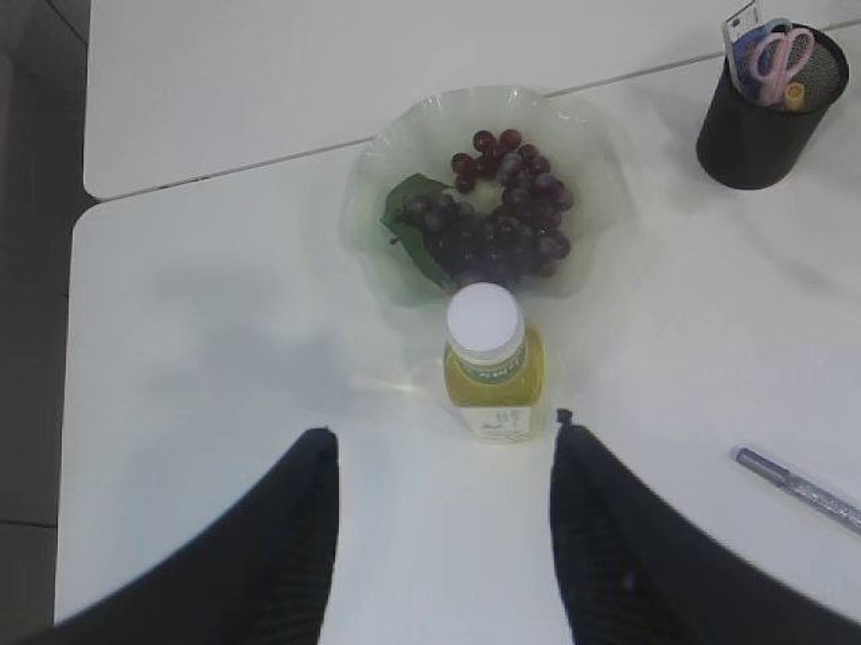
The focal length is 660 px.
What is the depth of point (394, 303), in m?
0.523
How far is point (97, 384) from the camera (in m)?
0.590
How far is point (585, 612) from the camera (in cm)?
9.9
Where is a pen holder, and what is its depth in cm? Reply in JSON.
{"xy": [751, 144], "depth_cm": 50.8}
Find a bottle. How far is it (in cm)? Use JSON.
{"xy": [494, 352], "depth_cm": 33.4}
